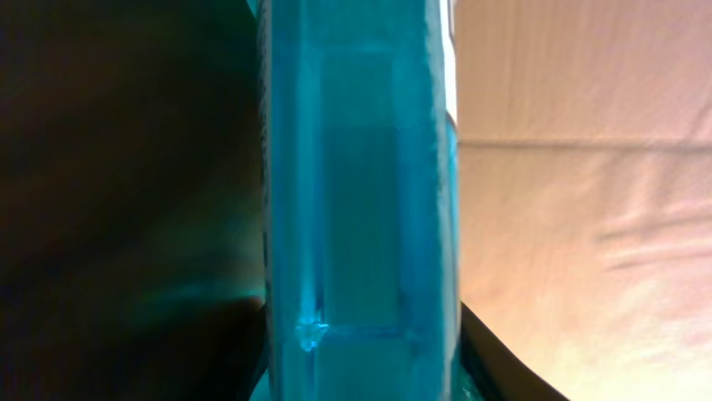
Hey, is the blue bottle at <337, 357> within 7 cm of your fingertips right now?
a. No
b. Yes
b
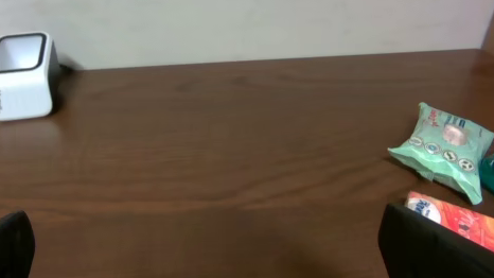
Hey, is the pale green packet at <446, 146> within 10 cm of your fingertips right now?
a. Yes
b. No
b
